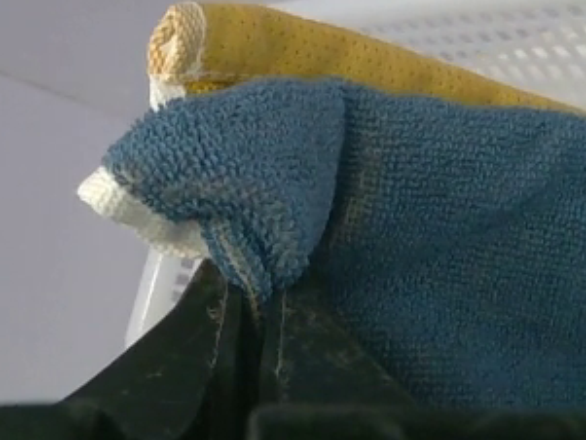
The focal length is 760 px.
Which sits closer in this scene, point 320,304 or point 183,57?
point 320,304

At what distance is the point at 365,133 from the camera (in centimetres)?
12.4

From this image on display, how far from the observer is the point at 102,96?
1.785 feet

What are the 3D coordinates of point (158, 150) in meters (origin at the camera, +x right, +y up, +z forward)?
(-0.018, 0.009, 0.103)

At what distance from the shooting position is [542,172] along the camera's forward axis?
0.132 meters

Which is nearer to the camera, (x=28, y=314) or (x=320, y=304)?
(x=320, y=304)

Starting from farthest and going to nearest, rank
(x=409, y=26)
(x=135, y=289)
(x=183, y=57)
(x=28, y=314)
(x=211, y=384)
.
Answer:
(x=135, y=289) > (x=28, y=314) > (x=409, y=26) > (x=183, y=57) > (x=211, y=384)

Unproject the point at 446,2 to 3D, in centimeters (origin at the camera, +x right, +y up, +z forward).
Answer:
(6.9, 9.7, 33.6)

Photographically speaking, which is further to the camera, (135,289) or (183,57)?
(135,289)

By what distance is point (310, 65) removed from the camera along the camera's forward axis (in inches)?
5.39

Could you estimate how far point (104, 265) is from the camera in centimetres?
58.1

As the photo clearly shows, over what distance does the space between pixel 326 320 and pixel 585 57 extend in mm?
265

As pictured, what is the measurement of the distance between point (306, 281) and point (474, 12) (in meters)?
0.247

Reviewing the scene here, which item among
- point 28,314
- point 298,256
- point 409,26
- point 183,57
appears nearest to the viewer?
point 298,256

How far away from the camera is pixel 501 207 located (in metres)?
0.131

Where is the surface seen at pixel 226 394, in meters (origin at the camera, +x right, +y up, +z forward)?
(-0.007, -0.018, 0.080)

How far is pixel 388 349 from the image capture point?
0.423 ft

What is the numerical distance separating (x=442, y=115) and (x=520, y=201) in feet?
0.067

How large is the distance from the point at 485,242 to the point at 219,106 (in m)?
0.054

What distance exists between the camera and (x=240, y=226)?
10.6 cm

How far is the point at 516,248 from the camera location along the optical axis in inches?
5.25

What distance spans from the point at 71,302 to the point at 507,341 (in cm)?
46.9

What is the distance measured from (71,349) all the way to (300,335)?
1.616 feet
